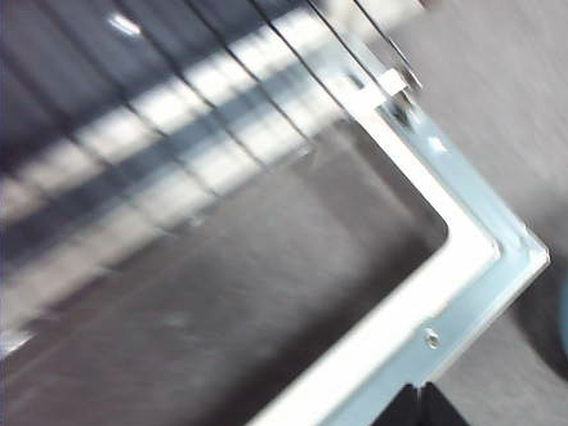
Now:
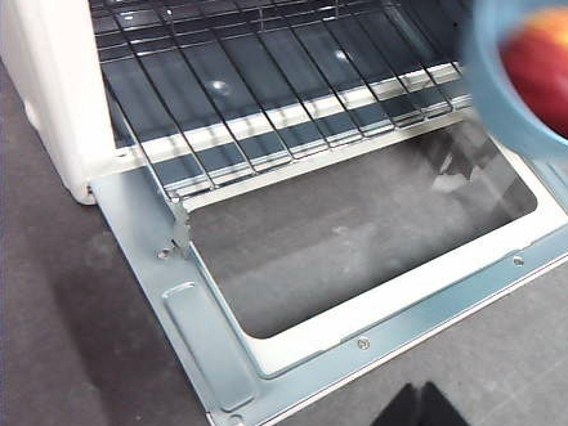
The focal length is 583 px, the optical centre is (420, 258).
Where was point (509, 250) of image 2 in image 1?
[417, 322]
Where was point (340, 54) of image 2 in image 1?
[132, 26]
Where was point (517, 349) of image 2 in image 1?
out of view
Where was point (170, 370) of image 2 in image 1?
out of view
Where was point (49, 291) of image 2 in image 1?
out of view
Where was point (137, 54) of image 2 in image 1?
out of view
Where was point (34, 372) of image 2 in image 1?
out of view
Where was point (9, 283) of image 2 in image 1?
out of view
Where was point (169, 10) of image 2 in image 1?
out of view
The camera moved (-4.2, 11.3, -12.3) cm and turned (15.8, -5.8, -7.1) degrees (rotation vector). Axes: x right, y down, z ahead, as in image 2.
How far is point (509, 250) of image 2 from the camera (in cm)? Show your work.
Match in image 1: (417, 322)
Lens distortion: small
Corrected for the turn = (417, 322) rotated by (-15.8, 5.8, 7.1) degrees = (459, 498)
Shift in y = 498 - 250 = 248 px
Pixels from centre = 498 - 258 = 240 px
Depth = (focal length * move down - pixels from centre * move ahead) / shift = (583 * 11.3 - 240 * (-12.3)) / 248 = (6587.9 - (-2952)) / 248 = 9539.9 / 248 = 38.5 cm
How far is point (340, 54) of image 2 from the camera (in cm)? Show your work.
Match in image 1: (132, 26)
Lens distortion: small
Corrected for the turn = (132, 26) rotated by (-15.8, 5.8, 7.1) degrees = (237, 177)
Shift in y = 177 - 54 = 123 px
Pixels from centre = 177 - 258 = -81 px
Depth = (focal length * move down - pixels from centre * move ahead) / shift = (583 * 11.3 - (-81) * (-12.3)) / 123 = (6587.9 - 996.3) / 123 = 5591.6 / 123 = 45.5 cm
